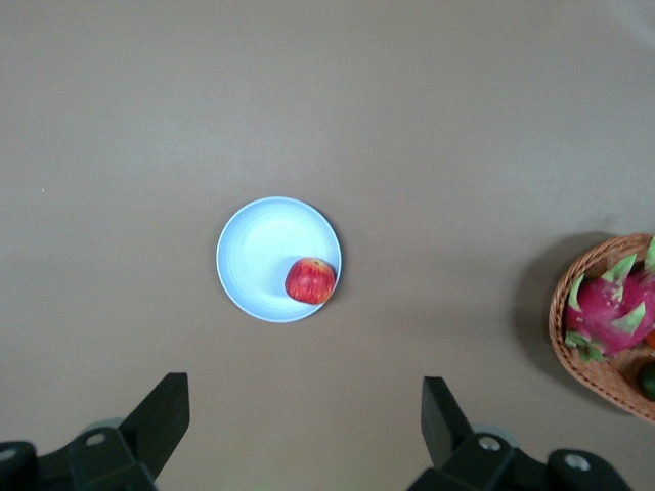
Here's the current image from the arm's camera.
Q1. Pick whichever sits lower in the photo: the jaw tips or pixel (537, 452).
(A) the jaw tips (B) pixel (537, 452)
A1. (B)

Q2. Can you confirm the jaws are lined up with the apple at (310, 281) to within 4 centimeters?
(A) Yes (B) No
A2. (A)

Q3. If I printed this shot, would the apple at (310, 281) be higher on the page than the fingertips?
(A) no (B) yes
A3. (B)

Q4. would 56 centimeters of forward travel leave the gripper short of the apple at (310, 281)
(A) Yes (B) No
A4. (B)

